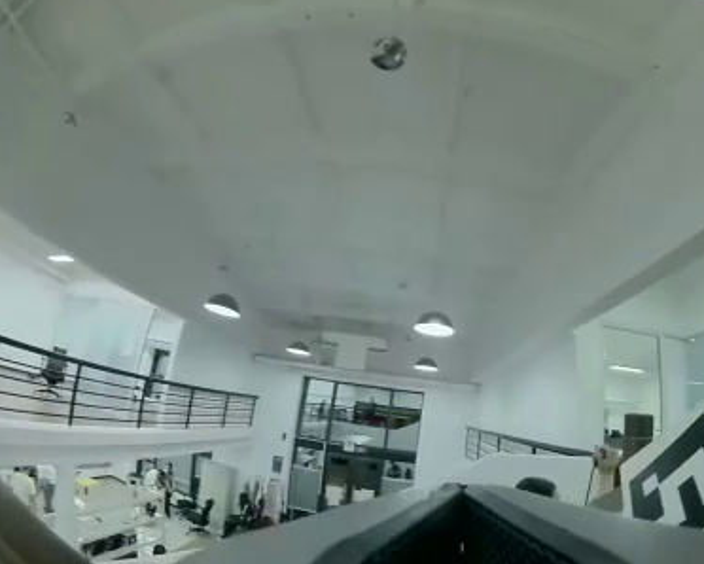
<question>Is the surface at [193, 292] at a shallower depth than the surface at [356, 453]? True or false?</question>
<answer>True.</answer>
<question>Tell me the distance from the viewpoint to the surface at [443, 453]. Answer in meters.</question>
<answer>About 5.82m.</answer>
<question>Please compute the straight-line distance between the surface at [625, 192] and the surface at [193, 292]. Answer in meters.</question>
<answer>Around 6.10m.</answer>
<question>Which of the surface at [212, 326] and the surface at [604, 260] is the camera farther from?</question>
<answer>The surface at [212, 326], I'd say.</answer>
